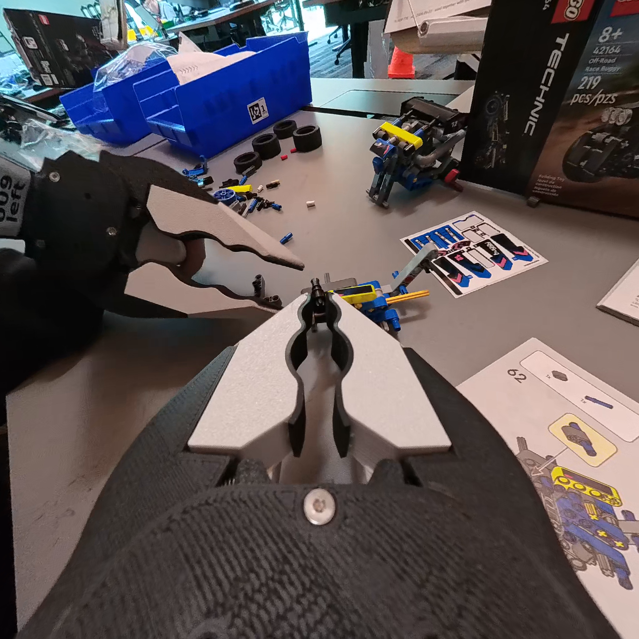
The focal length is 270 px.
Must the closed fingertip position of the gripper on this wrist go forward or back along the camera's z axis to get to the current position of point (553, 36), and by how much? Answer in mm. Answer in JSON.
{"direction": "forward", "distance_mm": 27}

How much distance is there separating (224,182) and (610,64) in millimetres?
398

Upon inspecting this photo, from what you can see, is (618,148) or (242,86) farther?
(242,86)

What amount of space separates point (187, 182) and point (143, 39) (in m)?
4.942

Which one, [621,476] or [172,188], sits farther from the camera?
[172,188]

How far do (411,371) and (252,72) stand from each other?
0.592 m

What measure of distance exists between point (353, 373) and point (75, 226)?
0.614 feet

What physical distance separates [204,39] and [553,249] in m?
3.809

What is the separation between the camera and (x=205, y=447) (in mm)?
64

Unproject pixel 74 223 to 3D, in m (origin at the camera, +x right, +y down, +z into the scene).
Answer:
(-0.145, -0.057, 0.159)

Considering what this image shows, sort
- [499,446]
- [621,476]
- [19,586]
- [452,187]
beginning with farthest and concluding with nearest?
[452,187], [19,586], [621,476], [499,446]

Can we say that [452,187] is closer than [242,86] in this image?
Yes

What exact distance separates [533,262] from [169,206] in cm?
26.4

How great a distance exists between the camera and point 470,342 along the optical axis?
181mm

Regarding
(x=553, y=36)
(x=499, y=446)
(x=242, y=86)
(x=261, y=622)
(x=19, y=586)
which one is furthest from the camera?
(x=242, y=86)

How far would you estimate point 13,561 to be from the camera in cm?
15.5

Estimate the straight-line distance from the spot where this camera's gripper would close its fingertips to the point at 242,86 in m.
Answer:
0.508

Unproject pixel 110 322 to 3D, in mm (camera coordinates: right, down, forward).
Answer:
(-207, 3, 266)

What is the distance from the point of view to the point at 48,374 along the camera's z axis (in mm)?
240

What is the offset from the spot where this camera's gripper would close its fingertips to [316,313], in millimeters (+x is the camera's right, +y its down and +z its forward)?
(-2, 11, 2)

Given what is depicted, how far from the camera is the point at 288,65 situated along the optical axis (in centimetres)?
49.0

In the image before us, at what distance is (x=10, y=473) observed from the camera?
196 millimetres

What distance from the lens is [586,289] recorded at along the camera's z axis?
18.7cm

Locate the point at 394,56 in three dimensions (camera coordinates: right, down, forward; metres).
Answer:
(0.733, -2.560, 2.605)

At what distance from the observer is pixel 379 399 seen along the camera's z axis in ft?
0.247

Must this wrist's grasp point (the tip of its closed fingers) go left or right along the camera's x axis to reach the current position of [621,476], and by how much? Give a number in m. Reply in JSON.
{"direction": "right", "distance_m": 0.137}

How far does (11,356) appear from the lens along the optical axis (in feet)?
0.733
